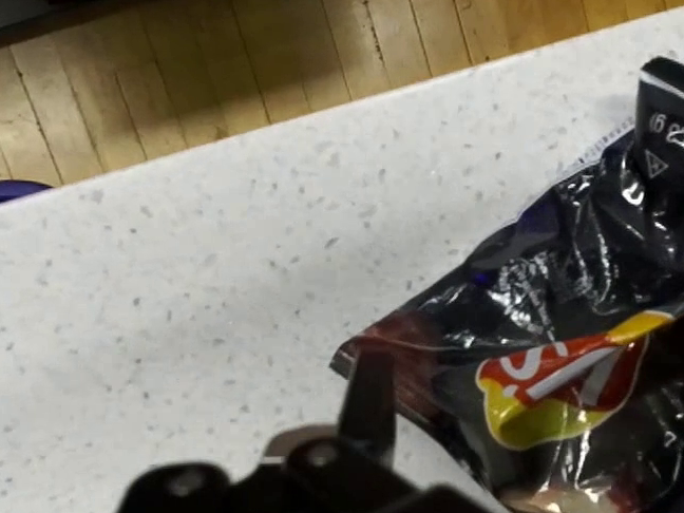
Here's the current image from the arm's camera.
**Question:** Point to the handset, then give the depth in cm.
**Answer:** No handset in view, so I can't say.

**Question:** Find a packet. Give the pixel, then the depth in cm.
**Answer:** (608, 264), 22.1cm

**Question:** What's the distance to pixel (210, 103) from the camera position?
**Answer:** 112.2cm

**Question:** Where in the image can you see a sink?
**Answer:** I don't see a sink.

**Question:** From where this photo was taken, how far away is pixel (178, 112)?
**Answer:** 112.5cm

